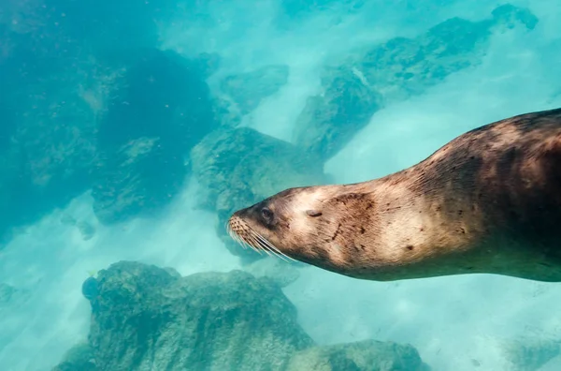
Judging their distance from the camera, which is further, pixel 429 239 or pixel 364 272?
pixel 364 272

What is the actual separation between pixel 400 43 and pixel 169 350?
59.3 feet

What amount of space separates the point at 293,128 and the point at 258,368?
11.5 meters

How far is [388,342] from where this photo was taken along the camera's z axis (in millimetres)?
7602

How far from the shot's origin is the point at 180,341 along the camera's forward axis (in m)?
8.23

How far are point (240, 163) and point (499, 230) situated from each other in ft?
38.7

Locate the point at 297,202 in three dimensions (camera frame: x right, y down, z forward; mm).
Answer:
(111, 111, 2406)

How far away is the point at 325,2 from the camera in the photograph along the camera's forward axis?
1246 inches

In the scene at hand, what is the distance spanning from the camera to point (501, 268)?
169cm

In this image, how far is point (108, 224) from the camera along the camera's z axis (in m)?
17.7

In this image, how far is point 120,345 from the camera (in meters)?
8.72

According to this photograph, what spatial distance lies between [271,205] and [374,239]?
83 centimetres

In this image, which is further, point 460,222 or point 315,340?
point 315,340

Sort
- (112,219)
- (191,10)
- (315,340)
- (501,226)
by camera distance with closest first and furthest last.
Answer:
(501,226)
(315,340)
(112,219)
(191,10)

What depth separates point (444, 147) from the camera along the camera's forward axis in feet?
6.13

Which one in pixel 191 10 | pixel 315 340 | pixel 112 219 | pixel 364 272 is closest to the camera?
pixel 364 272

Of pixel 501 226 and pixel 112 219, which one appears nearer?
pixel 501 226

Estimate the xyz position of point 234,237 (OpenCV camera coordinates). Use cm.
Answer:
(-36, 40, 289)

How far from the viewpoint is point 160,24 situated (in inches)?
1395

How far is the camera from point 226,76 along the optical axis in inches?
990

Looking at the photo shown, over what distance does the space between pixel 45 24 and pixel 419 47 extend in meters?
25.7

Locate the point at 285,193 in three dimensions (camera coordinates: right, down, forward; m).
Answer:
(0.03, 0.05, 2.55)

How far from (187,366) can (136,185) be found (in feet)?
36.8
